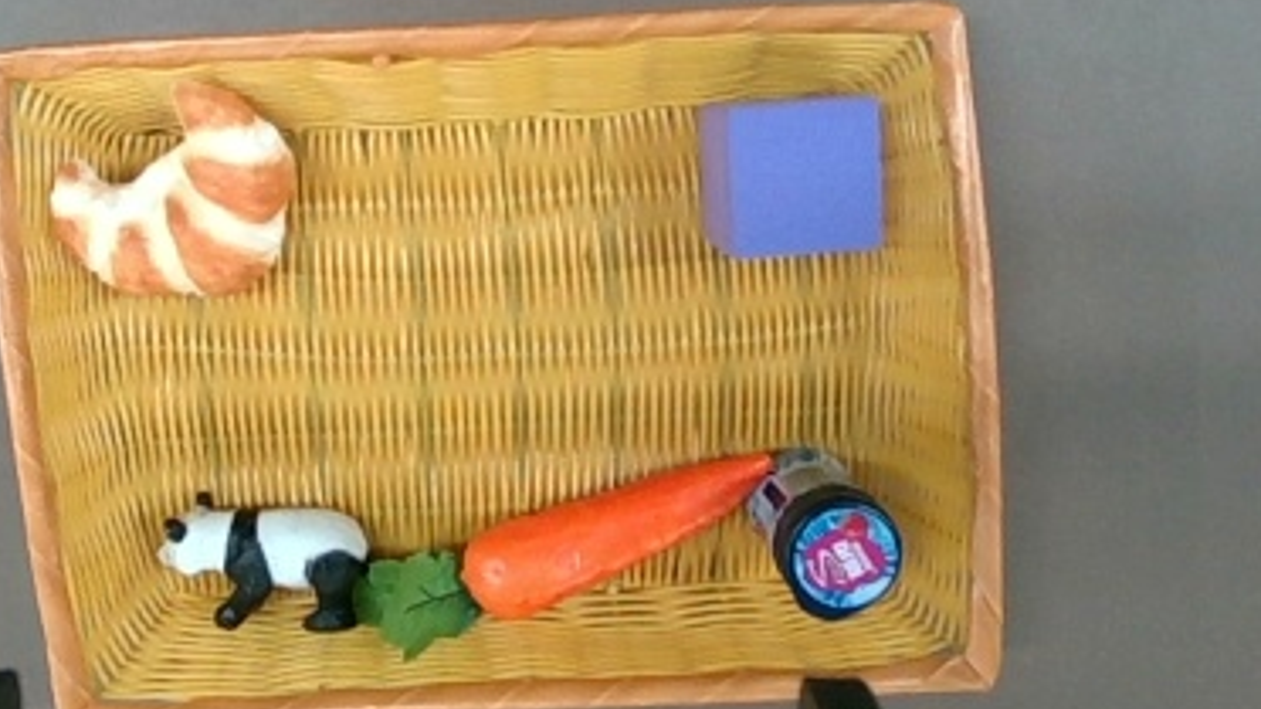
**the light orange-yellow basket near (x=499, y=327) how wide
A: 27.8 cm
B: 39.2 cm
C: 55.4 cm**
A

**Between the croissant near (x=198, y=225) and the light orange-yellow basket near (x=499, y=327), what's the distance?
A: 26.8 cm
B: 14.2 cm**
B

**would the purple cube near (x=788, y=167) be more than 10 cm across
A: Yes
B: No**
B

